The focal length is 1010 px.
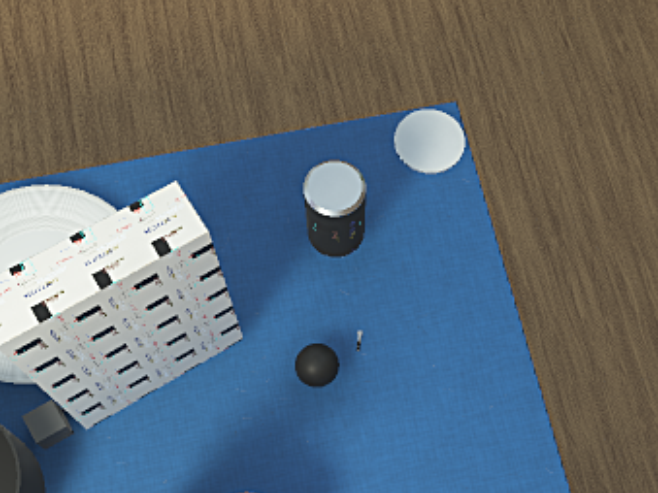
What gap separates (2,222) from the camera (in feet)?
3.91

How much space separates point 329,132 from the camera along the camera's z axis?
1244 millimetres

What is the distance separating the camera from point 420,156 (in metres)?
1.23

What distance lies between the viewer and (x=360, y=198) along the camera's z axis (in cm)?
107.5

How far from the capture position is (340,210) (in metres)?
1.07

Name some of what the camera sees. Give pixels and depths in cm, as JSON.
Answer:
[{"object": "ball", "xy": [317, 365], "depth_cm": 108.1}, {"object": "box", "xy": [113, 307], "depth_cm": 89.1}]

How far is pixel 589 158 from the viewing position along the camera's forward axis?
2.08m

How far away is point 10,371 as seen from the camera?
3.672 ft

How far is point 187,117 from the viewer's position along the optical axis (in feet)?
6.99
